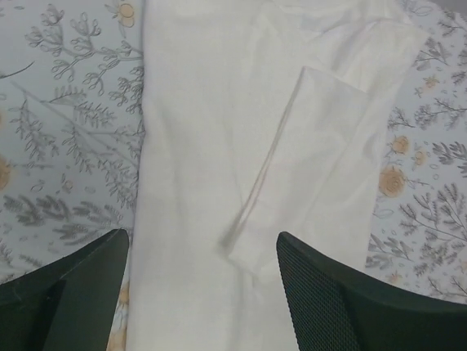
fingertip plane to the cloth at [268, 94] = 6.6 inches
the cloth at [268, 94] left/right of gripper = right
